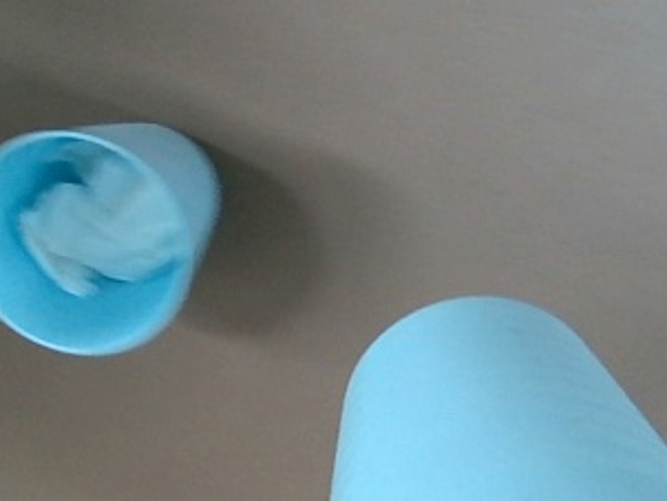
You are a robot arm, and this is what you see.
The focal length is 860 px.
Question: the surface at 151,252 or the surface at 383,464 nearer to camera
Answer: the surface at 383,464

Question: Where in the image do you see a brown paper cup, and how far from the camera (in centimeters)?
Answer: no brown paper cup in this image

Question: How far does the surface at 113,393 lie from the point of view of this shot?
Answer: 39.7 centimetres

Question: i need the depth for the blue cup @ 533,477
Answer: 12.0 centimetres

